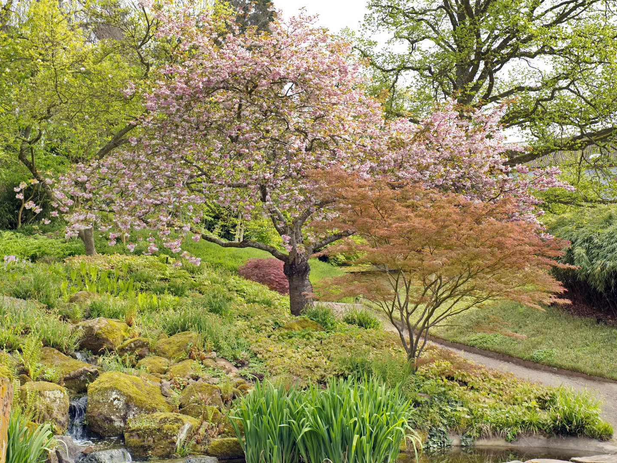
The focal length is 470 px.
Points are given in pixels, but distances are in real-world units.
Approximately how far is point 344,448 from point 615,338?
26.4ft

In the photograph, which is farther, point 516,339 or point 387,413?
point 516,339

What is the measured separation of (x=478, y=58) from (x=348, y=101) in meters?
8.11

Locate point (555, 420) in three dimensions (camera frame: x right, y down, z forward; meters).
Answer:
(3.11, 2.38, 5.93)

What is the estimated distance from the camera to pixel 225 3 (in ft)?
42.0

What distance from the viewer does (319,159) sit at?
884 centimetres

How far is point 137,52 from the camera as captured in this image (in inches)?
468

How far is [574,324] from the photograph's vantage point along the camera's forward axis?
10.5 metres

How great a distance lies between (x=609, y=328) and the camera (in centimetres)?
1004

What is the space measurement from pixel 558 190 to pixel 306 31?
25.2ft

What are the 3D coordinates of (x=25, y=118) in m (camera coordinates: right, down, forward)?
(-6.69, -2.67, 11.17)

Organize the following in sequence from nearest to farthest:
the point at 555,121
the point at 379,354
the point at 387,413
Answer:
the point at 387,413
the point at 379,354
the point at 555,121

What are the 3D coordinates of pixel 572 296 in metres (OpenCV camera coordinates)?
(6.35, 1.56, 11.33)

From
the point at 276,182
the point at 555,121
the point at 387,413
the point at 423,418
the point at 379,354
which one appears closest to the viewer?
the point at 387,413

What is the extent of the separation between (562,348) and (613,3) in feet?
34.9

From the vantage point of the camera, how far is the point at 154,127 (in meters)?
8.92

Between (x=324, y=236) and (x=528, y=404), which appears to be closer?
(x=528, y=404)

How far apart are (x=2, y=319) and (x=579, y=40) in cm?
1427

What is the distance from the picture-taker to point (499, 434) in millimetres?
5779

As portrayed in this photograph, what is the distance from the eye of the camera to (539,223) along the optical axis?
10010 millimetres

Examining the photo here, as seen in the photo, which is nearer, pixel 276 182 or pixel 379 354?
pixel 379 354

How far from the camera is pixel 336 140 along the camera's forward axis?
9.08 metres

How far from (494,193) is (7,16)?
1397cm
